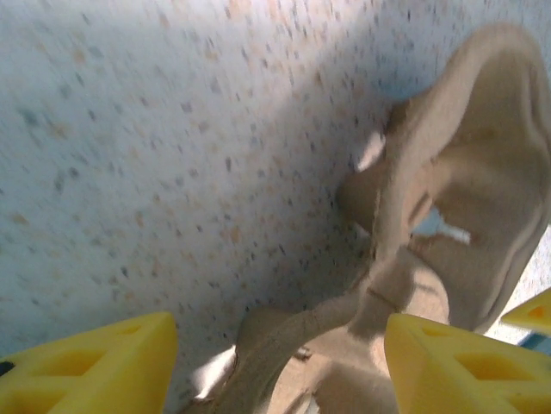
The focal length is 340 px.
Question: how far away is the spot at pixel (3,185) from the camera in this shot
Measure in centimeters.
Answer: 8.1 centimeters

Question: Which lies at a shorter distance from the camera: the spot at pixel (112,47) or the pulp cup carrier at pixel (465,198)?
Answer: the spot at pixel (112,47)

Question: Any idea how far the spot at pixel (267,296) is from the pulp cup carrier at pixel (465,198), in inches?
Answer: 4.3 inches

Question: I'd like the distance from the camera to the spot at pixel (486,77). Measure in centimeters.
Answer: 12.6 centimeters

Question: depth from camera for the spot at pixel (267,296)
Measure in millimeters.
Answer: 129 millimeters

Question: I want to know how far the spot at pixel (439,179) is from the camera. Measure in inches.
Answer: 6.6 inches

